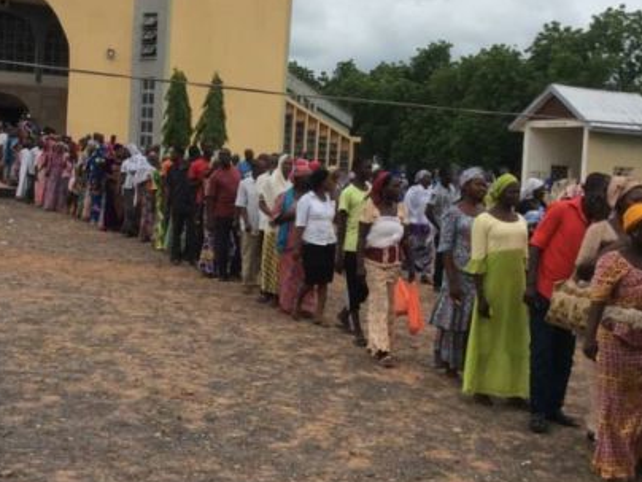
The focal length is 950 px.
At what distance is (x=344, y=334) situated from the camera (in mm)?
8721

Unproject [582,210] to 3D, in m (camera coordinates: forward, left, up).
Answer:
(5.94, -1.64, 0.19)

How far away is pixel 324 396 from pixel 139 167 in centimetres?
1002

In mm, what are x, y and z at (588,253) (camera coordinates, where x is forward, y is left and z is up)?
(5522, -1557, -73)

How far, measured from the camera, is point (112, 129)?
3124cm

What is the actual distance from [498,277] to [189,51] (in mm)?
26596

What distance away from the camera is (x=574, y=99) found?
85.0 ft

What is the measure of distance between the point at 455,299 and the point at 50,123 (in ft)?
98.3

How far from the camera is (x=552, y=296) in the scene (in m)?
5.72

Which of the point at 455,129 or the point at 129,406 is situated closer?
the point at 129,406

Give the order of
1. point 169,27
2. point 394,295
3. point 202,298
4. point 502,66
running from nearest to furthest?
point 394,295 < point 202,298 < point 169,27 < point 502,66

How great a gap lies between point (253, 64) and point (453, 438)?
28491 mm

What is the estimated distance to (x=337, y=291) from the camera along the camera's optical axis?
38.3 ft

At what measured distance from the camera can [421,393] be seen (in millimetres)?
6713

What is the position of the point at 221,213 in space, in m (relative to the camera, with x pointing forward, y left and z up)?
(11.24, 1.18, 0.32)

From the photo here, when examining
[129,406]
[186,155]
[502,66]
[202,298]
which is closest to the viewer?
[129,406]

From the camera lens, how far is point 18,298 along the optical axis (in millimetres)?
9227

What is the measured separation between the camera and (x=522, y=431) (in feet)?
19.5

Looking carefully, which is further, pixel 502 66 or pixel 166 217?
pixel 502 66

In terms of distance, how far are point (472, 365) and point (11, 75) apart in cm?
3035

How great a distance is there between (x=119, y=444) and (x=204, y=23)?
28090mm

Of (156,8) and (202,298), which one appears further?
(156,8)

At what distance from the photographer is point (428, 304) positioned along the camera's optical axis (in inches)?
441
